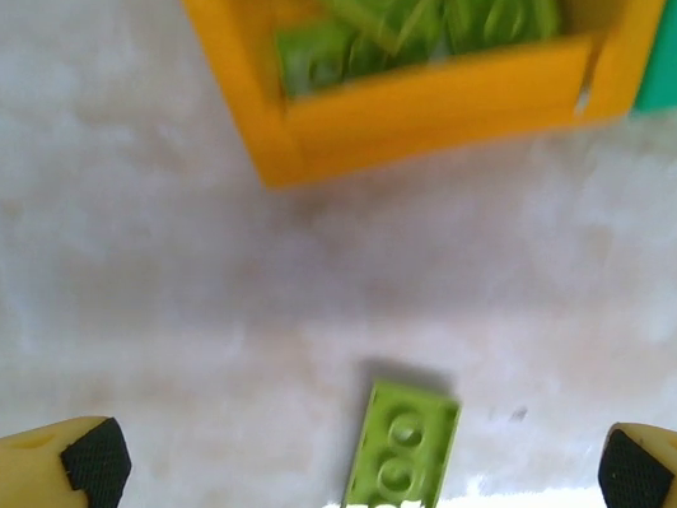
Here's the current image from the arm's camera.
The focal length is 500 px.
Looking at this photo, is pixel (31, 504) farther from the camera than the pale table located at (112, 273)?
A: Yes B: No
B
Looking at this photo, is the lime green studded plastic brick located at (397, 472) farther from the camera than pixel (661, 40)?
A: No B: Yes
B
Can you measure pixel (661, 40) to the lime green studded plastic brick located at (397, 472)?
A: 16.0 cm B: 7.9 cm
A
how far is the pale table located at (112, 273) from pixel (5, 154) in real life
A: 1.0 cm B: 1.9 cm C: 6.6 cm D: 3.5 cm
C
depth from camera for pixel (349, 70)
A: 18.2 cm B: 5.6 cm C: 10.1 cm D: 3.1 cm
A
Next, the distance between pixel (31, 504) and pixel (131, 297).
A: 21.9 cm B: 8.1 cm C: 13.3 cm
C
